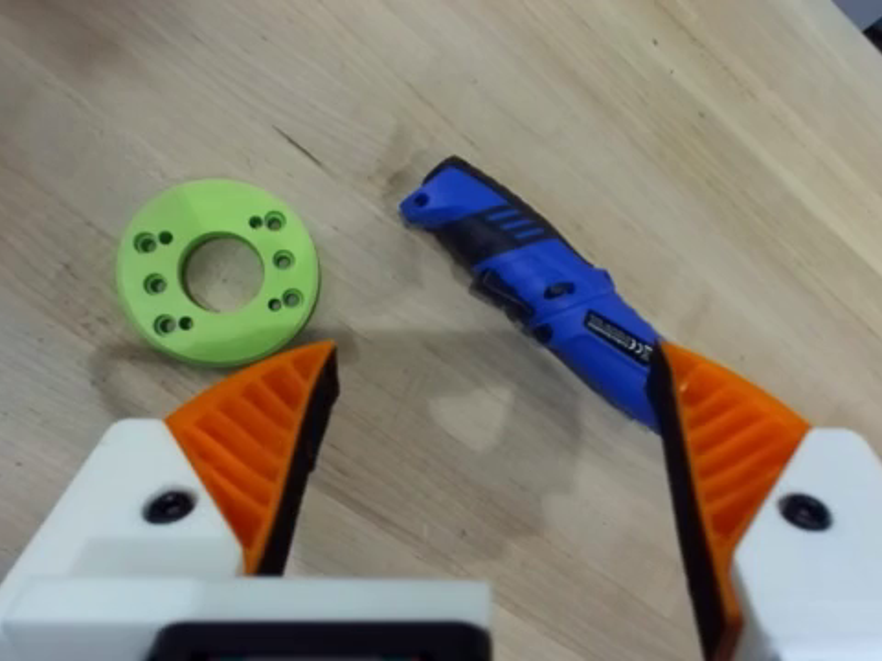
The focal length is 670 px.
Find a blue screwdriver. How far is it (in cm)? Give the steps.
Position in the image: (544, 303)
Edges: (522, 324), (582, 255)
Size in the image = √((582 - 522)² + (324 - 255)²) = 91 px
Actual size ≈ 4.6 cm
Distance from the camera = focal length · actual size / size in the image = 670 · 4.6 / 91 = 33.9 cm
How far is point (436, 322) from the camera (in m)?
0.357
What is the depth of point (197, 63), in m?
0.325
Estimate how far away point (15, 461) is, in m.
0.297
